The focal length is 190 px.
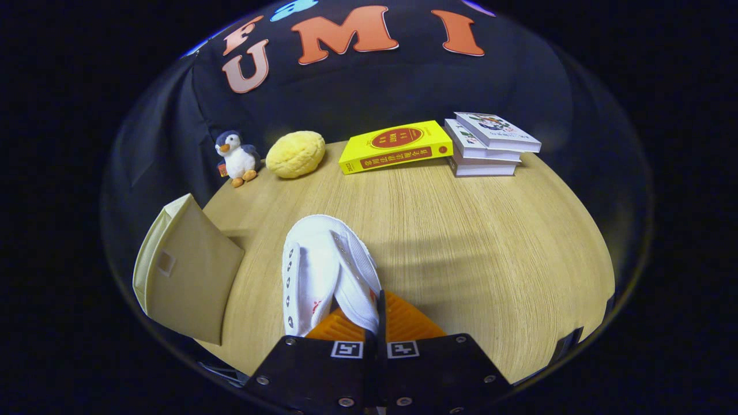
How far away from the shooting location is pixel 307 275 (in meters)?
0.126

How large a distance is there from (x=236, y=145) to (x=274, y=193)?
29.4cm

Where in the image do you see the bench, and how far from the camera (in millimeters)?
(461, 242), 261 millimeters

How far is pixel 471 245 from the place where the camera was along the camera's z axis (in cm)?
25.3

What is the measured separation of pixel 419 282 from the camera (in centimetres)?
22.8

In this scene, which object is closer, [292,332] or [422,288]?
[292,332]

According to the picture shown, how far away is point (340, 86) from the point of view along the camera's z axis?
501mm

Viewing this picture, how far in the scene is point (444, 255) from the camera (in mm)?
250

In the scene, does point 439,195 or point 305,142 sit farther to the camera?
point 305,142

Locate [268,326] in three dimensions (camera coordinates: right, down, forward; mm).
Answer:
(-157, 187, 198)

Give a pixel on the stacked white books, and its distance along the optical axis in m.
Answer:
(487, 147), 0.323 m

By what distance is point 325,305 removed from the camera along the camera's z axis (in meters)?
0.107

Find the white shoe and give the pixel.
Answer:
(323, 271)

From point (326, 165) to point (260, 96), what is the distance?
55.2cm

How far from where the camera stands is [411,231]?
0.954 ft

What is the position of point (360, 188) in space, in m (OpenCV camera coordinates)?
(-0.031, -0.063, 0.390)

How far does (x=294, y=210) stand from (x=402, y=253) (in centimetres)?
25.0

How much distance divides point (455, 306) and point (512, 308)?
0.084 meters

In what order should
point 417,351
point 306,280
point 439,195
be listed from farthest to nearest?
point 439,195 → point 306,280 → point 417,351

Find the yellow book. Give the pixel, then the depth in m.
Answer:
(396, 146), 0.394 m

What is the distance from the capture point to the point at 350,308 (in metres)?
0.105
